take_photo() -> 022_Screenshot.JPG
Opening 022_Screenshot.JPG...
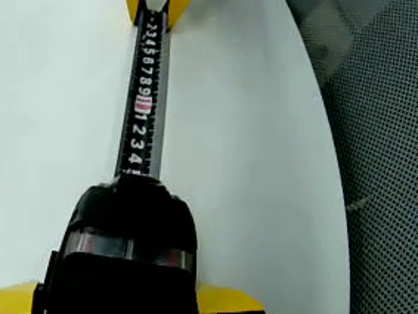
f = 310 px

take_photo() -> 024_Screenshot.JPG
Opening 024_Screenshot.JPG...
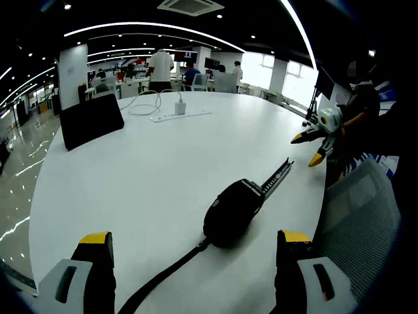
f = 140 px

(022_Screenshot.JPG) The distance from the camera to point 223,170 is 205 millimetres.
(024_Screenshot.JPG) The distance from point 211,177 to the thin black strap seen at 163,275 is 207 millimetres.
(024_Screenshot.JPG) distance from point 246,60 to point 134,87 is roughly 5188 millimetres
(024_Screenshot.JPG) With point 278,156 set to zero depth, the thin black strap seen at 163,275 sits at -273 millimetres.
